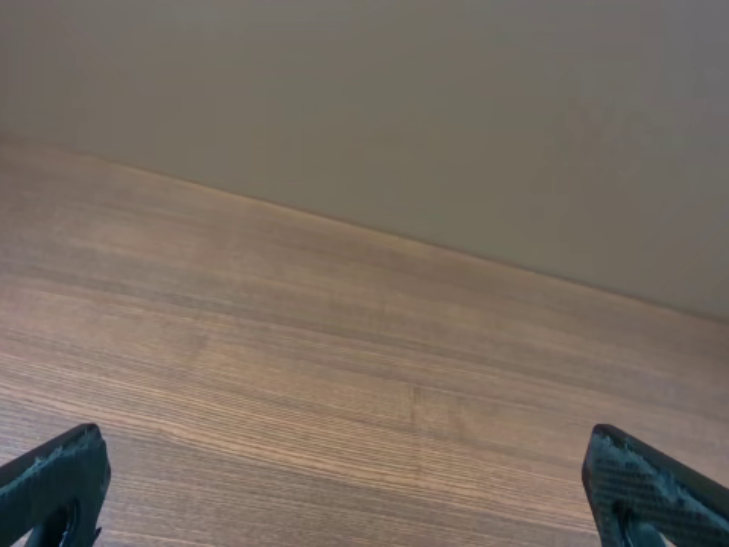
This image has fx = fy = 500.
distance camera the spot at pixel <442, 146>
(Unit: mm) ~577 mm
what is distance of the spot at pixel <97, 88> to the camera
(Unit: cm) ~55.2 cm
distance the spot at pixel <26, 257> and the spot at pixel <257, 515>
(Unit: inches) ~11.5 in
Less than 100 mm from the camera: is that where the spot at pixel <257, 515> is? no
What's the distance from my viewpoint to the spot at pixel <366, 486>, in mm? ~299 mm
